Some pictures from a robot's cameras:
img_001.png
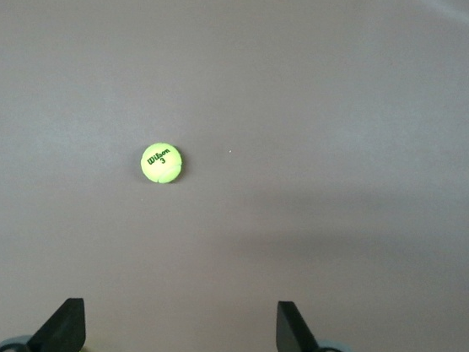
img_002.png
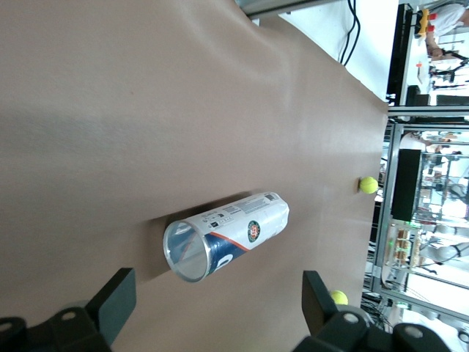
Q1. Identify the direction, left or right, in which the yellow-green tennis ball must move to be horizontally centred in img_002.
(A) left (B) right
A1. A

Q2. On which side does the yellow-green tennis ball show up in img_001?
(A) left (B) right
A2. A

